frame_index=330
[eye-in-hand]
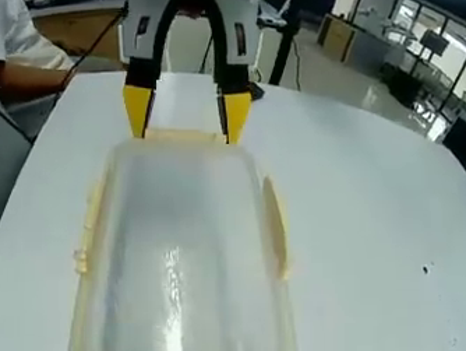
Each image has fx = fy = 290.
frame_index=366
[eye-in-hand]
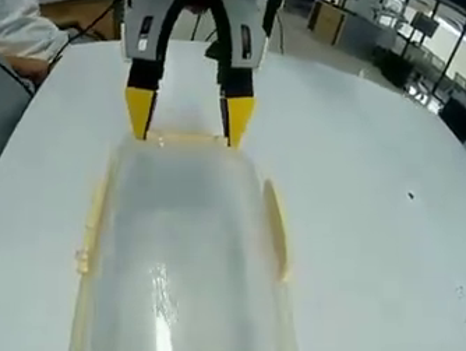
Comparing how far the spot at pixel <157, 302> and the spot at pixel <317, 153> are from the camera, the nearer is the spot at pixel <157, 302>.
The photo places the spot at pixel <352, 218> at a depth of 334 mm.
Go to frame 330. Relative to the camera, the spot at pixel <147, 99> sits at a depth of 207 mm.
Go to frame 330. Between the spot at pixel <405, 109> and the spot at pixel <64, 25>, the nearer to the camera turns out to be the spot at pixel <64, 25>.
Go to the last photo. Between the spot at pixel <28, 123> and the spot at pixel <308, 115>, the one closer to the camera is the spot at pixel <28, 123>.
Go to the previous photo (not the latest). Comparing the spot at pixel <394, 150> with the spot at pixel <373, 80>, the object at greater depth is the spot at pixel <373, 80>.
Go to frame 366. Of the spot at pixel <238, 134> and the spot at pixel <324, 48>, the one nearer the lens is the spot at pixel <238, 134>.
